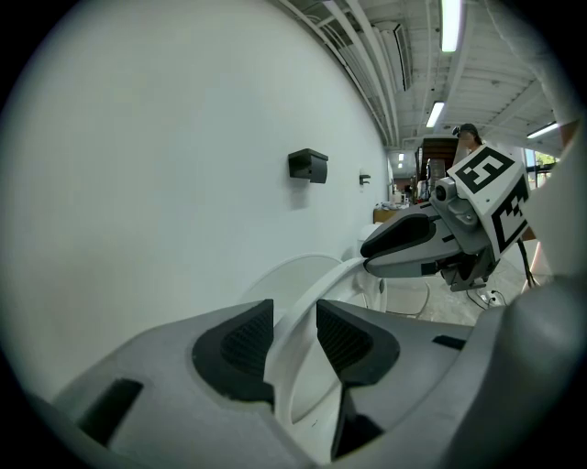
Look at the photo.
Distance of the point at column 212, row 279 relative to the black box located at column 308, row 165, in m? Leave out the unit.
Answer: 0.527
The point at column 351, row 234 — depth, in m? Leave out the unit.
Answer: 1.255
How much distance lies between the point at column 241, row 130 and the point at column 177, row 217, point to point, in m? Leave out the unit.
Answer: 0.332
